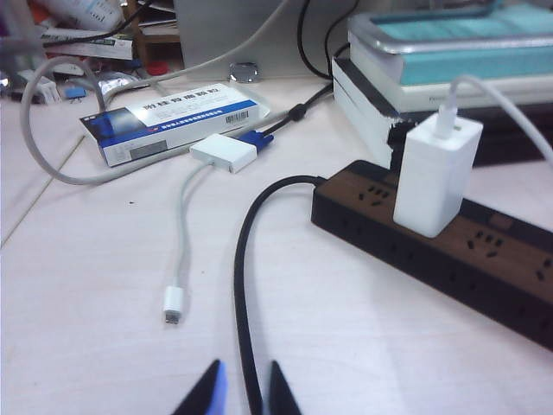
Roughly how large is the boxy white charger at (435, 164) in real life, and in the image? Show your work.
Physical span ~ 8.3 cm
Opposite edges: (416, 233), (449, 115)
Apparent span = sqrt((449 - 416)**2 + (233 - 115)**2) = 123 px
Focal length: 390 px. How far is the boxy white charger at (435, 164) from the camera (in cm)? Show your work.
Depth = focal length * physical span / apparent span = 390 * 8.3 / 123 = 26.3 cm
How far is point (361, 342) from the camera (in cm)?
24.1
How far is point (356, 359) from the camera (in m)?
0.232
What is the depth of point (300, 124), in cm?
49.1
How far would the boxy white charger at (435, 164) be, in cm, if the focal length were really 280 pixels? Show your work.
Depth = focal length * physical span / apparent span = 280 * 8.3 / 123 = 18.9 cm
